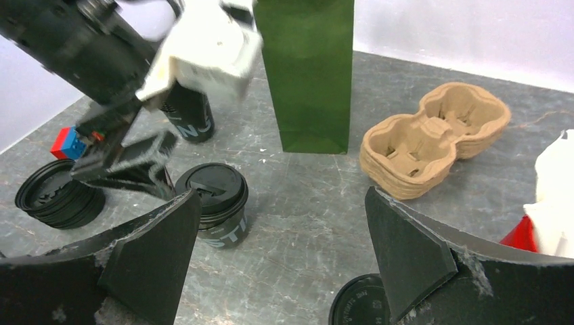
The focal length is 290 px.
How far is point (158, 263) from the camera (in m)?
0.100
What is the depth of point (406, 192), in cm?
36.6
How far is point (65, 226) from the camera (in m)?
0.440
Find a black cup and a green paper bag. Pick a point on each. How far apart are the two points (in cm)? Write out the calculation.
Black cup: at (216, 179), depth ≈ 35.4 cm
Green paper bag: at (304, 26), depth ≈ 32.4 cm
Gap across the image ≈ 20.1 cm
Depth gap = 35.4 − 32.4 = 3.0 cm
Total distance = √(gap across the image² + depth gap²) = √(20.1² + 3.0²) = 20.3 cm
